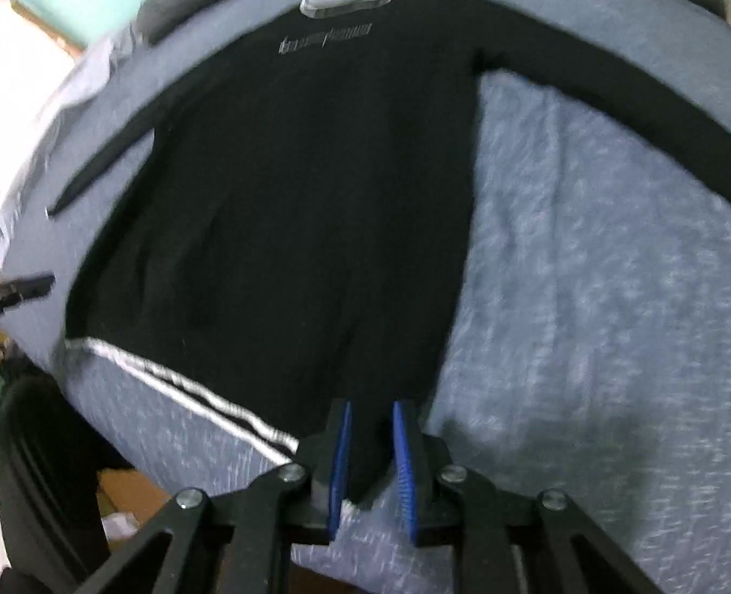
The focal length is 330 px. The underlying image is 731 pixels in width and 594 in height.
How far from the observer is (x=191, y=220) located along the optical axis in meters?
0.27

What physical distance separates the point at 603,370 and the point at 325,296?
161 mm

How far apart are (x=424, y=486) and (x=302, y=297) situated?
0.14m

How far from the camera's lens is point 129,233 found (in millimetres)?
305

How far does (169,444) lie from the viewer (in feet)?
0.65

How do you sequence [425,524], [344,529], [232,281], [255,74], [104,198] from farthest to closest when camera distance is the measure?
1. [104,198]
2. [255,74]
3. [232,281]
4. [344,529]
5. [425,524]

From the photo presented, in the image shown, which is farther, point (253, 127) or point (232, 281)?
point (253, 127)

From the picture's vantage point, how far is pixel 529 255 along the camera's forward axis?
0.17m

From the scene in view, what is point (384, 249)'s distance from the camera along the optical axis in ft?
0.62

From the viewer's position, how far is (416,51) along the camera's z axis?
0.844 feet

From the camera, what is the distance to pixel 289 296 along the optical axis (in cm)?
20.2

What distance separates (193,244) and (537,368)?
0.885 feet

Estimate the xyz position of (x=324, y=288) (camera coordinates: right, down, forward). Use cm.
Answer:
(-2.4, -0.5, 19.6)

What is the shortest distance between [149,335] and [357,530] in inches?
8.68

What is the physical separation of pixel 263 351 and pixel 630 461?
0.22 m

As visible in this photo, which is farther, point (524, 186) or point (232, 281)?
point (232, 281)

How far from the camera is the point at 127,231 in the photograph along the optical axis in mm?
308

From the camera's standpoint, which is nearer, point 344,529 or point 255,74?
point 344,529

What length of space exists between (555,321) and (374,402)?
10.5 centimetres

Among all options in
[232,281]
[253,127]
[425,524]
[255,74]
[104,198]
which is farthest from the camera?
[104,198]

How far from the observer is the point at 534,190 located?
188mm

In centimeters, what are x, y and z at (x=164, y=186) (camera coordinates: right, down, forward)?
(-22.4, -12.8, 30.9)

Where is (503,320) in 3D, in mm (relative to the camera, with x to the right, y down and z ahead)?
(72, 12, 164)
